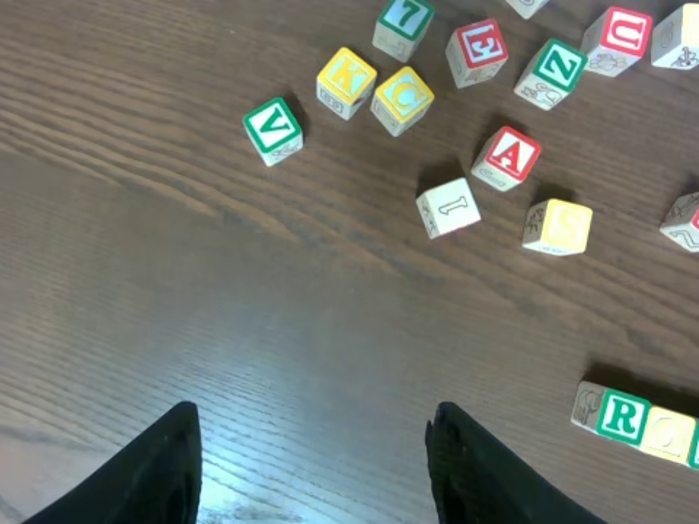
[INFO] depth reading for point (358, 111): 0.35 meters
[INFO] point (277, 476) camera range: 0.32 meters
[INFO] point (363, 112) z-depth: 0.35 meters
